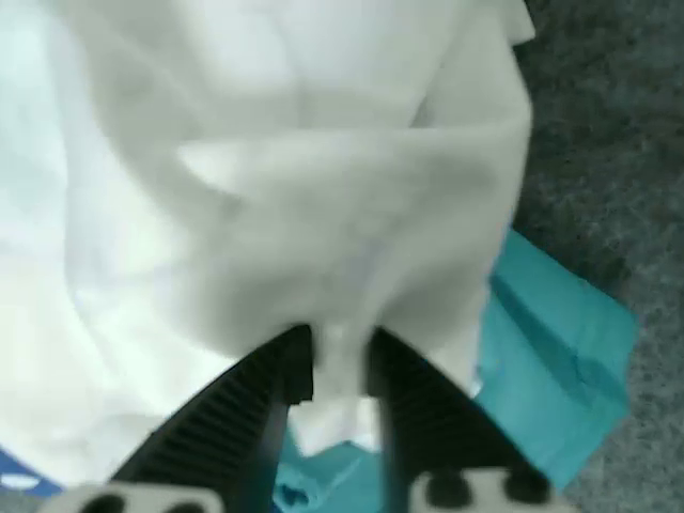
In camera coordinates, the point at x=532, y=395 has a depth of 14.5 cm.
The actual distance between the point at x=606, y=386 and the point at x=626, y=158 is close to 7.2 cm.
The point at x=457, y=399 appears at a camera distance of 11.6 cm.
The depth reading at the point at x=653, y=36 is 14.5 cm.
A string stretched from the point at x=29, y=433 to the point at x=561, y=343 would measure 15.2 cm.
